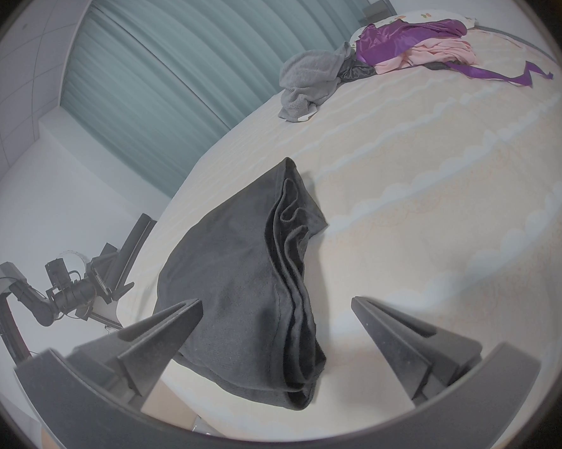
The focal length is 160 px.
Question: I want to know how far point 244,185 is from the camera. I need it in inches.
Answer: Its depth is about 12 inches.

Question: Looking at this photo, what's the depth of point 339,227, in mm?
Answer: It's roughly 131 millimeters from the lens.

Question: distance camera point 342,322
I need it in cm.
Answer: 9 centimeters or so.

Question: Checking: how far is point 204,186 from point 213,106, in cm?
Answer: Around 130 centimeters, point to point.

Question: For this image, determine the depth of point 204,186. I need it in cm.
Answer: Close to 51 centimeters.

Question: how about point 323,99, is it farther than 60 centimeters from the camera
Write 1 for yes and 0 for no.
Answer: 0

